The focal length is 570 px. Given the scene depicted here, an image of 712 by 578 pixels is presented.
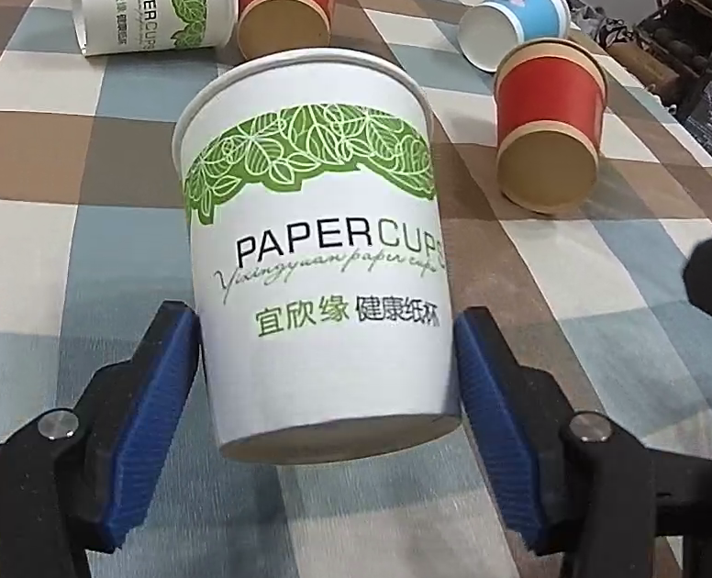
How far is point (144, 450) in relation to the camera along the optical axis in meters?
0.09

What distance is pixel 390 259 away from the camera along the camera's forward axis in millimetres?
117

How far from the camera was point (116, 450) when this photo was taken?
2.99 inches

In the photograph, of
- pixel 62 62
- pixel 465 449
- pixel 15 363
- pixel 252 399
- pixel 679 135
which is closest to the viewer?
pixel 252 399

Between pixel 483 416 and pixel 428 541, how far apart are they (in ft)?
0.27

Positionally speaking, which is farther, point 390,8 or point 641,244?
point 390,8

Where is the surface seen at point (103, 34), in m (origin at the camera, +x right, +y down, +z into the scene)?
(-0.139, -0.134, 0.263)

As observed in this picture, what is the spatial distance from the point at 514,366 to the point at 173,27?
270 mm

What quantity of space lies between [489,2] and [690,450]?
33.1 centimetres

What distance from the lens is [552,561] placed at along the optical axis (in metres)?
0.17

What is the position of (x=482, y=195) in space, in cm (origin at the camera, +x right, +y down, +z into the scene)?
(6.7, -4.8, 29.0)

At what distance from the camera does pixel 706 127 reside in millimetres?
1412

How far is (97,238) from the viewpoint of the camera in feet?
0.67

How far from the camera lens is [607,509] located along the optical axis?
6.9 cm

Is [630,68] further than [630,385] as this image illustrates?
Yes

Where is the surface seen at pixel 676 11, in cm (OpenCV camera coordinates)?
(120.3, -94.2, 164.1)

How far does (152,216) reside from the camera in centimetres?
22.0

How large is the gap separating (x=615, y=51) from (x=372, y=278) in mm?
1993

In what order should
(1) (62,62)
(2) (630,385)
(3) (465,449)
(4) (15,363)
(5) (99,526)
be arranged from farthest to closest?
(1) (62,62), (2) (630,385), (3) (465,449), (4) (15,363), (5) (99,526)

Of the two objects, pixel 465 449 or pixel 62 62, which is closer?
pixel 465 449

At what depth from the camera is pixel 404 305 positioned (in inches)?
4.49

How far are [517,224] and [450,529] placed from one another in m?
0.17

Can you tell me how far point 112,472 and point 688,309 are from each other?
292 mm
